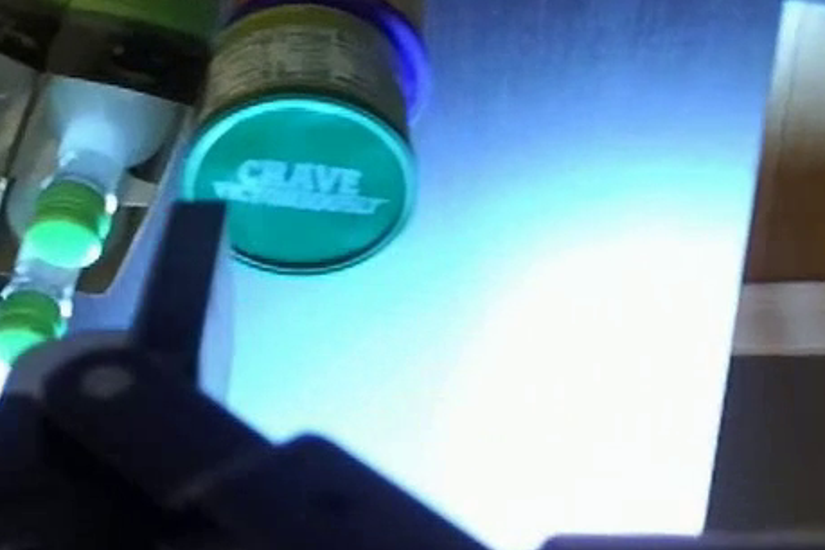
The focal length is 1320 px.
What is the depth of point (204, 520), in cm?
9.2
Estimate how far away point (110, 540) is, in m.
0.11
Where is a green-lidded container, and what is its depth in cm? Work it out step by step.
Location: (299, 151)
Edges: (300, 6), (300, 272)
Size in the image = 272 - 6 = 266 px
Real size ≈ 9.8 cm
Depth = focal length · real size / size in the image = 1320 · 9.8 / 266 = 48.6 cm
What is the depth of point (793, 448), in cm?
149.5
